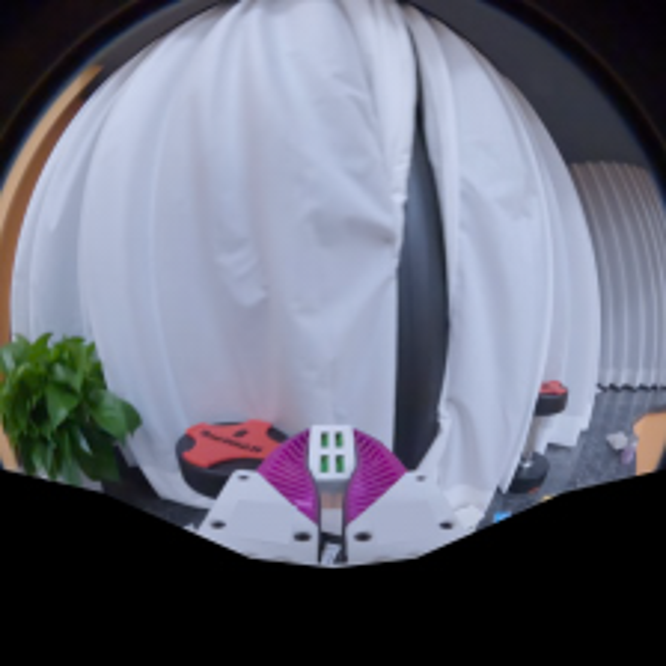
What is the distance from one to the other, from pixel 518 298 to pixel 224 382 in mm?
447

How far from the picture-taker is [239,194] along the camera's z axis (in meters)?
0.251

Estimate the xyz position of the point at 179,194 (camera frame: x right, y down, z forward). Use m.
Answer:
(-0.198, -0.177, 0.256)

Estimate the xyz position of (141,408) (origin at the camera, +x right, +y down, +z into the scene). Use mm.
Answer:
(-321, 128, 330)

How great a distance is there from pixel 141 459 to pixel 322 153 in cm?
57.8

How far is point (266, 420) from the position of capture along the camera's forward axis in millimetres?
357

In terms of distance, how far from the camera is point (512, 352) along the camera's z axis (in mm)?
321

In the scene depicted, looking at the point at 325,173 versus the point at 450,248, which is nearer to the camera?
the point at 325,173

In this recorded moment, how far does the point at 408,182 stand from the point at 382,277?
0.166 meters

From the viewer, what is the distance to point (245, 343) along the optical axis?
315 millimetres

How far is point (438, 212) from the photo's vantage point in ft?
1.163

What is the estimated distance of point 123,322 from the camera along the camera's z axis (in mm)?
298

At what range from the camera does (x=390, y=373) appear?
0.328 m

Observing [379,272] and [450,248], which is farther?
[450,248]

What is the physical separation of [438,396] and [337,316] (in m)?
0.206

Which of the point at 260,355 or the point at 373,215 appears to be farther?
the point at 260,355

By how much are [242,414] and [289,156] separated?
35.0 cm

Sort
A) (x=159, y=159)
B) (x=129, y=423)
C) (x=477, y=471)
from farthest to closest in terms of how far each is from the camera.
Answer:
(x=477, y=471)
(x=129, y=423)
(x=159, y=159)

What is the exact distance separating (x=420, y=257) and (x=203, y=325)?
12.26 inches

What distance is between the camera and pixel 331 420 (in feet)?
1.098

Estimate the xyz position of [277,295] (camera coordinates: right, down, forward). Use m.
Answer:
(-0.057, -0.038, 0.264)

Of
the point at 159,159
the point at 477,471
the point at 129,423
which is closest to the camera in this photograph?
the point at 159,159

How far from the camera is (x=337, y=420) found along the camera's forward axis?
13.42 inches
